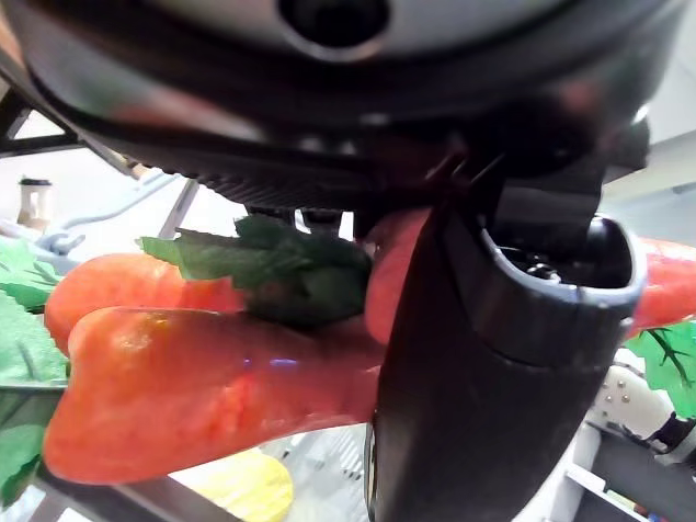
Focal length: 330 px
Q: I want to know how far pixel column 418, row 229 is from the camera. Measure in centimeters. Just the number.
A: 6.6
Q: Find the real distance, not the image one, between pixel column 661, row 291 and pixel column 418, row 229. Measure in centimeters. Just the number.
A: 7.9
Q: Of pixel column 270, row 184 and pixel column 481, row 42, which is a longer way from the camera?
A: pixel column 270, row 184
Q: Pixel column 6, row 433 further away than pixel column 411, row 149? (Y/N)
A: Y
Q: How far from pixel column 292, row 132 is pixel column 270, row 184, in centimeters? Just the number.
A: 1.8
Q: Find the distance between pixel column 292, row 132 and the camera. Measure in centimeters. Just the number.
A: 5.3
